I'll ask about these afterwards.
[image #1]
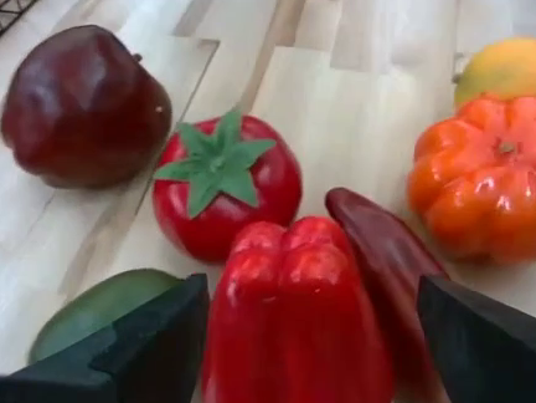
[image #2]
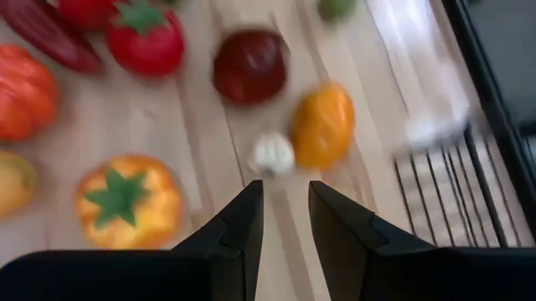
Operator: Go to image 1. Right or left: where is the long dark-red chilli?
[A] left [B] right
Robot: [B] right
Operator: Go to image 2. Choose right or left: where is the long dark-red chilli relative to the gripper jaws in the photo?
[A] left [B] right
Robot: [A] left
